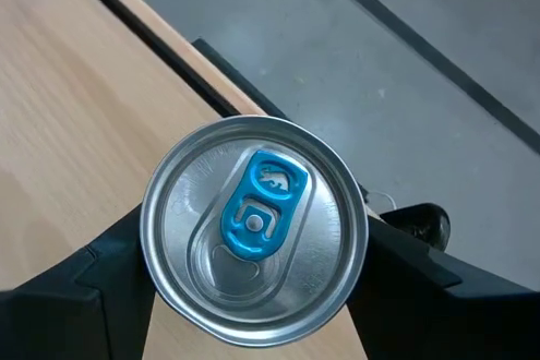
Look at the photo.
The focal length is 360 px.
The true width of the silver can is 50 millimetres.
